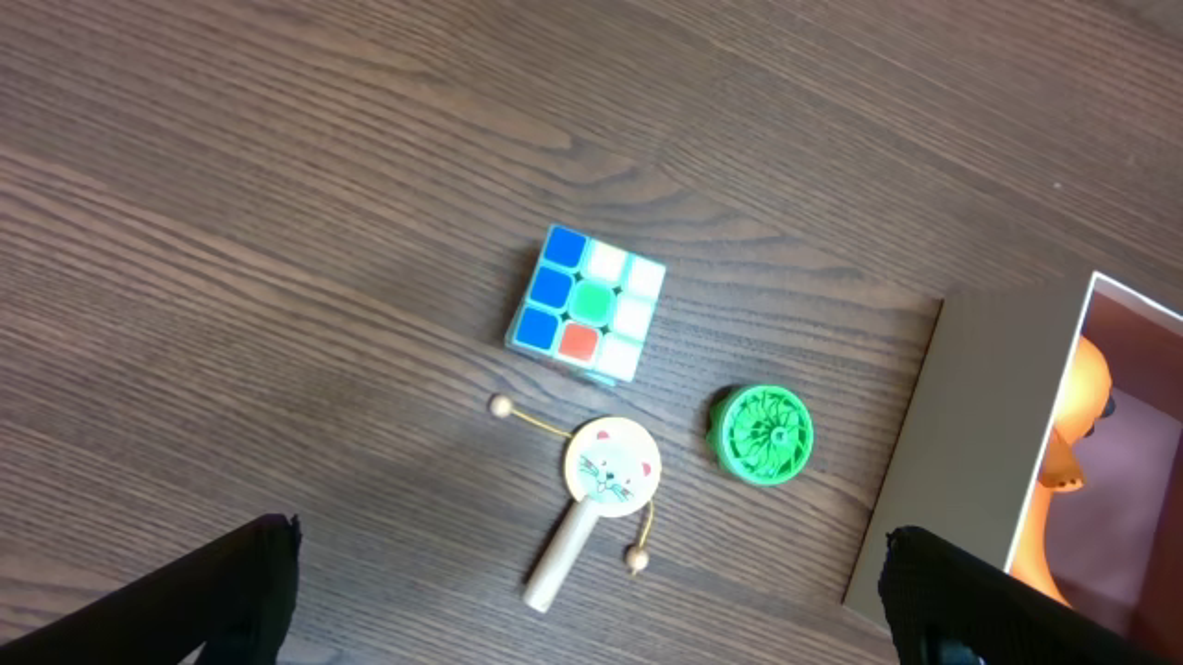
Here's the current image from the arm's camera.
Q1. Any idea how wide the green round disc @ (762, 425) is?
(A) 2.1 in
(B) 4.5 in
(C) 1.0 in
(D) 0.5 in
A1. A

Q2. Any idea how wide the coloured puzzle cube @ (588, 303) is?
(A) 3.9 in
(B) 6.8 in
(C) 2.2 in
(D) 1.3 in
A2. C

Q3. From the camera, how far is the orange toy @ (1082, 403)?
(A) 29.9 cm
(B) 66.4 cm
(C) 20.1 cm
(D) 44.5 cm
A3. A

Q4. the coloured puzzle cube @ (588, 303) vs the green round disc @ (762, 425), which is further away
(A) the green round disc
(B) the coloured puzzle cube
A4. A

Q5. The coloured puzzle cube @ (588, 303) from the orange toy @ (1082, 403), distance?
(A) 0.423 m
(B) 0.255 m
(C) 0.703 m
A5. B

